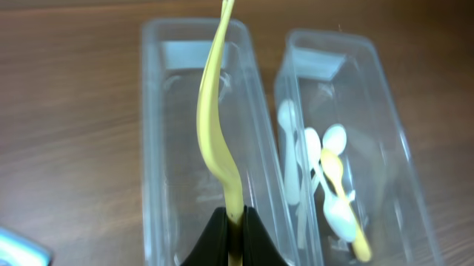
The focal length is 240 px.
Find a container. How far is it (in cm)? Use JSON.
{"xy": [331, 80], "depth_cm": 42.1}
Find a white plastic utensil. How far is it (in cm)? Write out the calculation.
Pixel: (286, 114)
Edges: (285, 100), (291, 204)
Size in the image = sqrt((291 - 285)**2 + (204 - 100)**2) = 104 px
Actual size ~ 16.2 cm
Depth = focal length * actual size / size in the image = 240 * 16.2 / 104 = 37.4 cm
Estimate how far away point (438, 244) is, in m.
0.346
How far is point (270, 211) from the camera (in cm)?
32.6
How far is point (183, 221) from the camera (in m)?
0.303
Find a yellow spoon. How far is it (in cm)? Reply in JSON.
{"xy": [331, 162], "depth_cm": 35.3}
